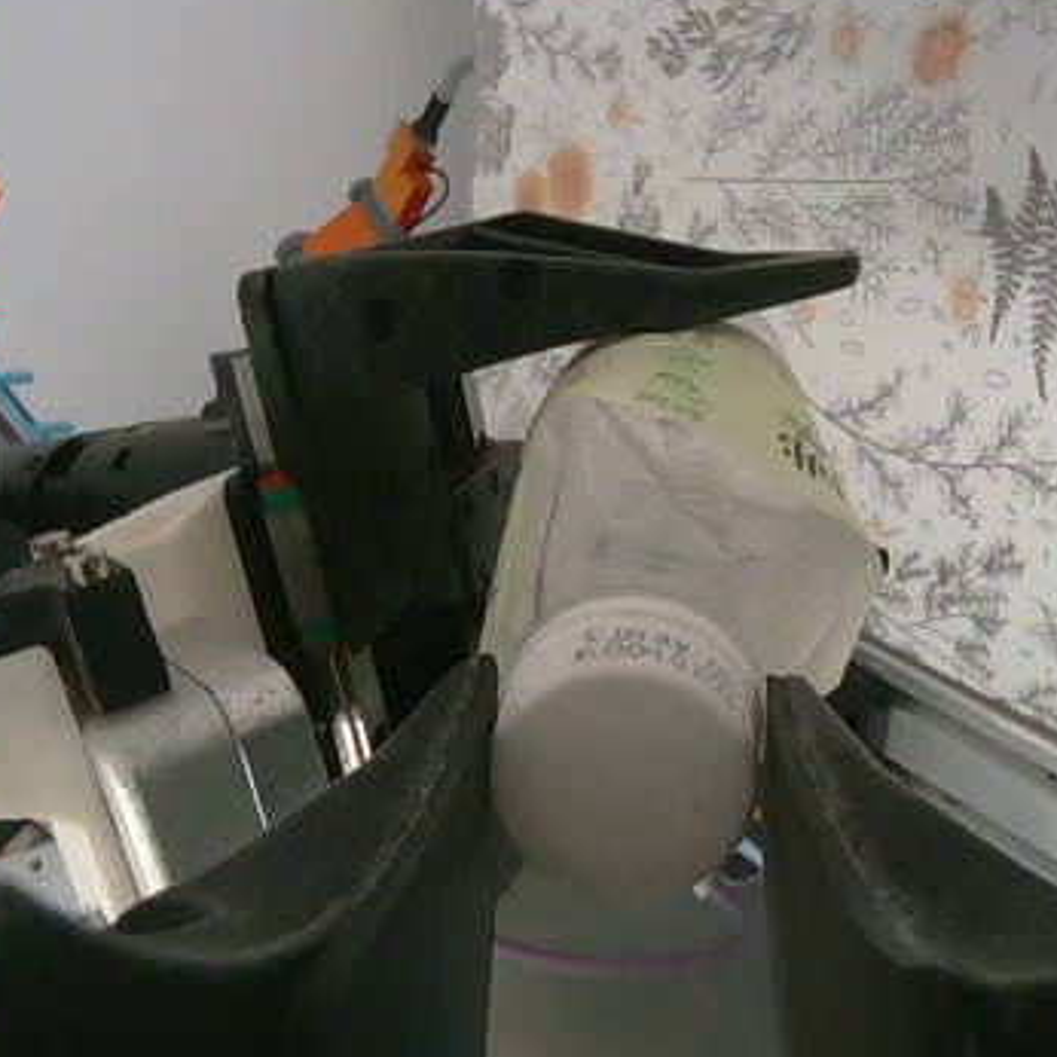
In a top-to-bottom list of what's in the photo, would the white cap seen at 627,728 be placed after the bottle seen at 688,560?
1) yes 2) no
1)
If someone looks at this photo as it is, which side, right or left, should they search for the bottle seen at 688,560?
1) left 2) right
2)
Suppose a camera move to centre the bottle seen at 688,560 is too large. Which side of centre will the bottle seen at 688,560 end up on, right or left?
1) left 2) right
1)
